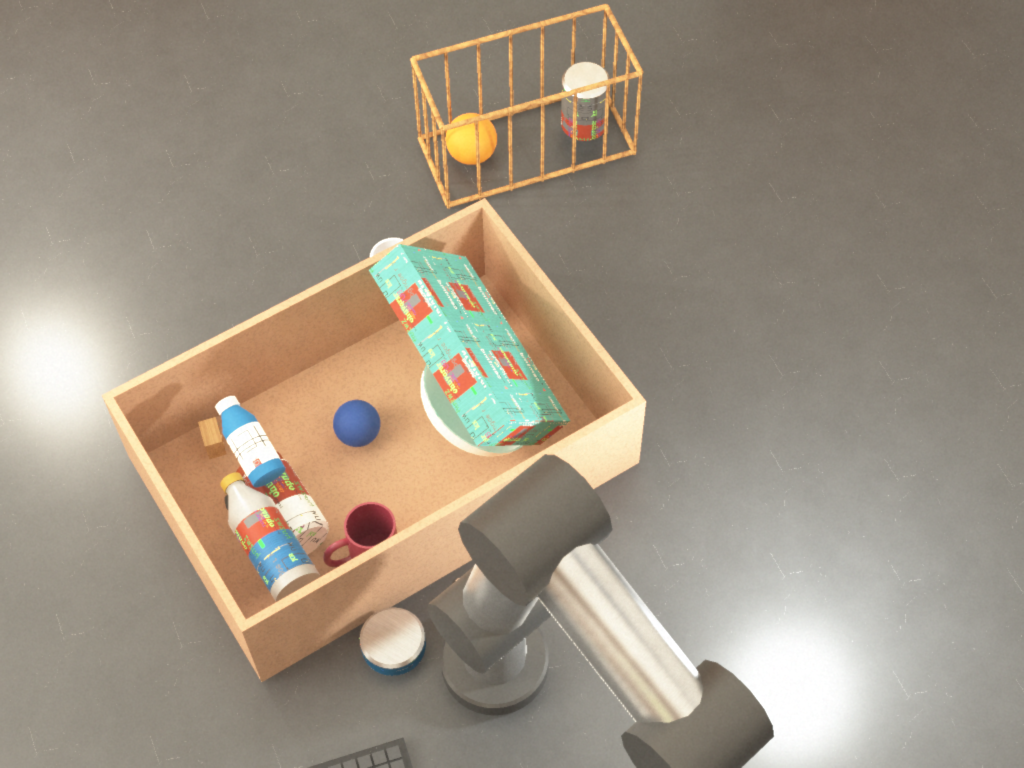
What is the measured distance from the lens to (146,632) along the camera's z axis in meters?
2.19

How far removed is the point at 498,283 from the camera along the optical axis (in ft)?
8.00

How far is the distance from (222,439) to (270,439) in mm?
68

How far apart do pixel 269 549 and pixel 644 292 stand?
2.338 feet

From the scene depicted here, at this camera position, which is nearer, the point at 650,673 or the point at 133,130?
the point at 650,673

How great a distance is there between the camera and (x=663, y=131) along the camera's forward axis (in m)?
2.62

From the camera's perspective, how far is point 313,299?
226.8 centimetres

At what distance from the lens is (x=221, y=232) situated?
2526 mm

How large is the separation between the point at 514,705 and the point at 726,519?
0.40 meters

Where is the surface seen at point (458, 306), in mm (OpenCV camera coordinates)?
(-71, -103, 2189)

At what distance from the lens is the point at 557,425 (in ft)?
7.31

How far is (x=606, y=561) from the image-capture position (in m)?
1.67

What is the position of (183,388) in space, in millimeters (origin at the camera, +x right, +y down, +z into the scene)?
(-451, 6, 2253)

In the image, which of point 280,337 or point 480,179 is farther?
point 480,179

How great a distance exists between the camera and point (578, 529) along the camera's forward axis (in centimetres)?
164.2

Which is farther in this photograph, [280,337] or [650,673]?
[280,337]

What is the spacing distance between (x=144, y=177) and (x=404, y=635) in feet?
2.96

